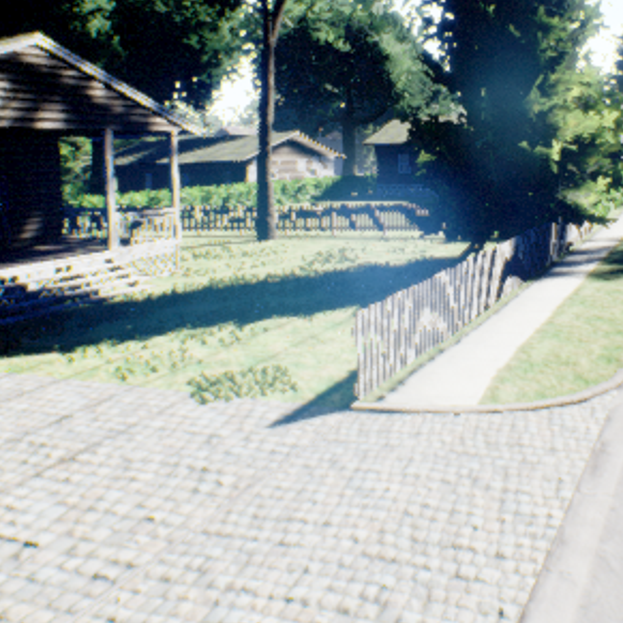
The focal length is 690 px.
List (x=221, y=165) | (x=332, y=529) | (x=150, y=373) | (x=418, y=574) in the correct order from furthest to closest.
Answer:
(x=221, y=165) → (x=150, y=373) → (x=332, y=529) → (x=418, y=574)

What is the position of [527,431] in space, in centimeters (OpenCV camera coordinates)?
(263, 143, 842)

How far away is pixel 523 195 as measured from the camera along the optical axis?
1862cm

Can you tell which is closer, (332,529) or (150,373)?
(332,529)

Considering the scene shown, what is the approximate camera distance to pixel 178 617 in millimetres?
6072

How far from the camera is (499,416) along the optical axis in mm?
8943

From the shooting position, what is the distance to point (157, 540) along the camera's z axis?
7.30m

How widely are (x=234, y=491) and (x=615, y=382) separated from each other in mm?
5279

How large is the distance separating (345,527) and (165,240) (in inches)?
672

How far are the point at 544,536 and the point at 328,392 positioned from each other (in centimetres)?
483

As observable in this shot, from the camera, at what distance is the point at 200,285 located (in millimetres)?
20549

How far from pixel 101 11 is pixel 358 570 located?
157 ft

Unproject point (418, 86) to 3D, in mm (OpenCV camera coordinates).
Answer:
(11451, -24588, 71792)

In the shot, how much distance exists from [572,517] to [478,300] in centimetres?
802

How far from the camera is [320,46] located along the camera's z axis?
66710 mm

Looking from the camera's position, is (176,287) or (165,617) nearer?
(165,617)

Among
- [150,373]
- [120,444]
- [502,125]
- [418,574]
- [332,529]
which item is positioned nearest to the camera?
[418,574]

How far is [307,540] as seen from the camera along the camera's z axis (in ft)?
22.3

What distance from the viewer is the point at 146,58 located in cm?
5607

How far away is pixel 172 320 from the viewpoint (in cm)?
1652

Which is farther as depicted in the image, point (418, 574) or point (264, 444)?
point (264, 444)

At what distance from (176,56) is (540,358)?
46.1m

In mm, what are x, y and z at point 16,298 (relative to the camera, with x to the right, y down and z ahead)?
(-6723, -546, 18241)
